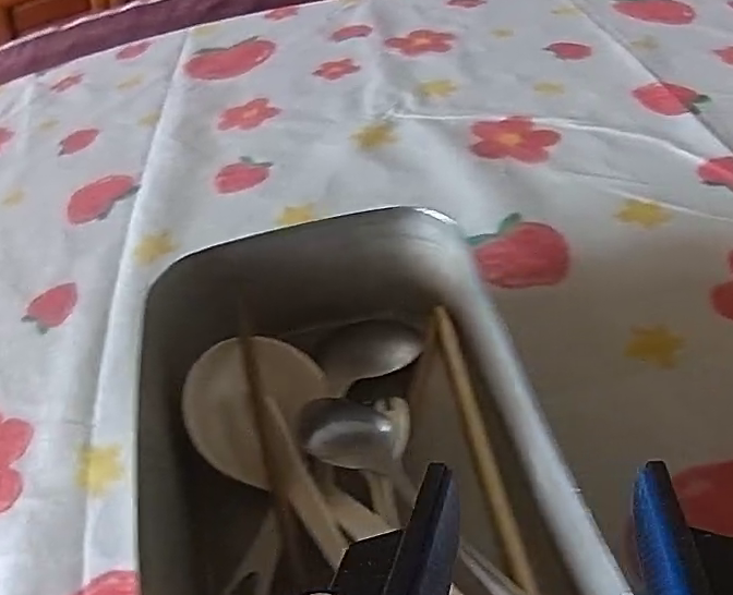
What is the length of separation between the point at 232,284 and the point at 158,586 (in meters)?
0.127

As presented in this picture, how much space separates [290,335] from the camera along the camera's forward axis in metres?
0.286

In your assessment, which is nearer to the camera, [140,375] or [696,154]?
[140,375]

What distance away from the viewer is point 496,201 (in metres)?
0.346

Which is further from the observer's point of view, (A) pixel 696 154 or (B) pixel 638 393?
(A) pixel 696 154

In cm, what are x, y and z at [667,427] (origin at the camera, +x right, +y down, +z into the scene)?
(11.1, 5.0, 23.0)

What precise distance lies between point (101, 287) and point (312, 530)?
0.202 meters

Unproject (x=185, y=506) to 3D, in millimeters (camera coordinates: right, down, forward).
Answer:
(-65, 69, 219)

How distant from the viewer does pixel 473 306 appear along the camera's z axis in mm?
245

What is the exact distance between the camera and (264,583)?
0.198 m

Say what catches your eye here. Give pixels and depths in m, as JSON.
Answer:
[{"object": "metal tray", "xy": [322, 234], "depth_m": 0.263}]

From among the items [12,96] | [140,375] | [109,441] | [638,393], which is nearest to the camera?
[140,375]

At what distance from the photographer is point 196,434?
9.04 inches

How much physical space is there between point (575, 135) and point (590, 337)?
0.167 metres

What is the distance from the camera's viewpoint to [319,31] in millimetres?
560

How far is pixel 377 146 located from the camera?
399 millimetres

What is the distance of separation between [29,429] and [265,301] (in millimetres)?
130

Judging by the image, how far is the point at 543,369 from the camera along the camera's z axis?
260 millimetres
